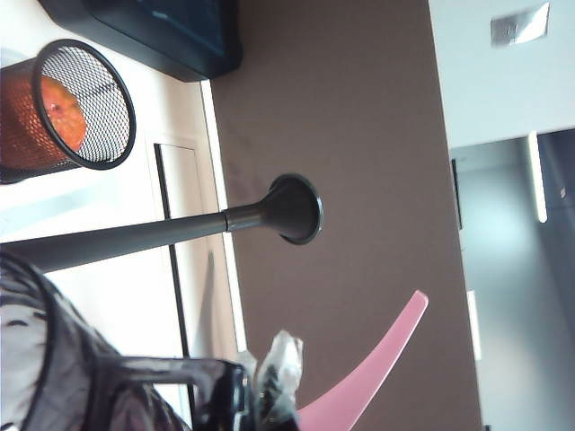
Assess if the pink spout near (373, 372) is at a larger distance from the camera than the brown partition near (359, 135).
no
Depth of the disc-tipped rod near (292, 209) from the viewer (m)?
0.307
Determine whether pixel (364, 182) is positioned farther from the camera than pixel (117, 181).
yes
